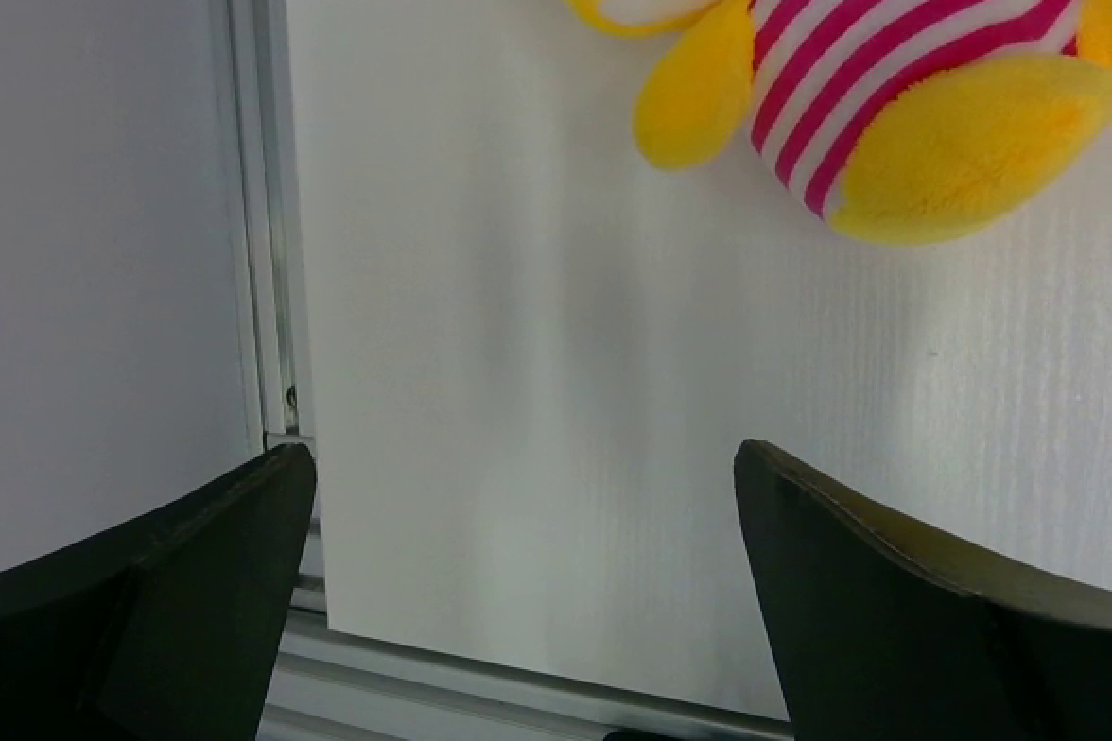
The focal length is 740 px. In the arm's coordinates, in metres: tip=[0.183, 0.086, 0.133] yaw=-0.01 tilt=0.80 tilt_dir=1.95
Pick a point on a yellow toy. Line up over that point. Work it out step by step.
Yellow toy: pixel (912, 57)
Spot straight below the gripper: (650, 375)
Error right in the picture ≈ 0.070 m
Error up in the picture ≈ 0.083 m
Picture right, in the arm's axes = (cos(yaw), sin(yaw)) = (cos(-0.01), sin(-0.01)) = (1.000, -0.010)
Picture up, in the arm's axes = (-sin(yaw), cos(yaw)) = (0.010, 1.000)
Move = error right · picture right + error up · picture up = 0.070 · (1.000, -0.010) + 0.083 · (0.010, 1.000) = (0.071, 0.082) m
Goal = tip + move = (0.183, 0.086) + (0.071, 0.082) = (0.254, 0.168) m
Length of the move = √(0.071² + 0.082²) = 0.108 m
Lined up to begin with (within 0.02 m)? 0.108 ≥ 0.02, so no
